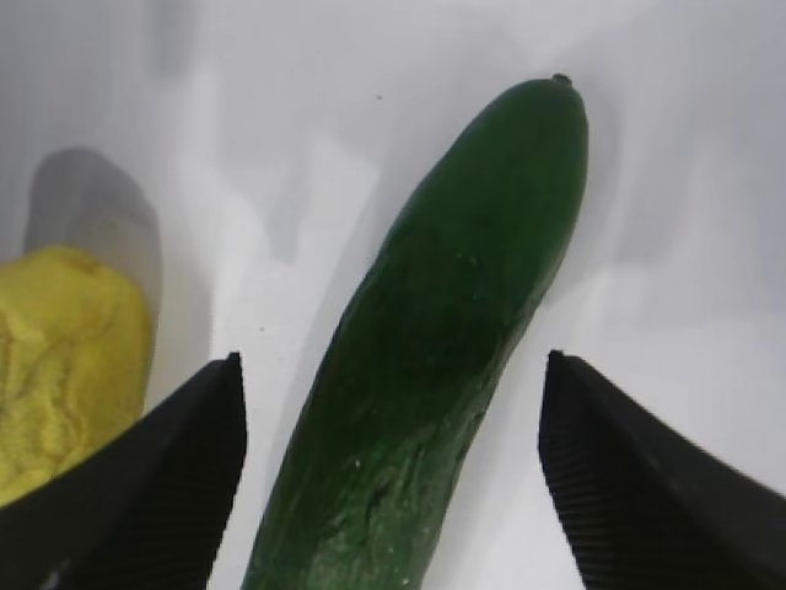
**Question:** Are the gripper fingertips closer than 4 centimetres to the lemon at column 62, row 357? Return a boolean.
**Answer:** false

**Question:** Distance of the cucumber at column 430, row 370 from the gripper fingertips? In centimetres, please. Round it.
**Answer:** 1 centimetre

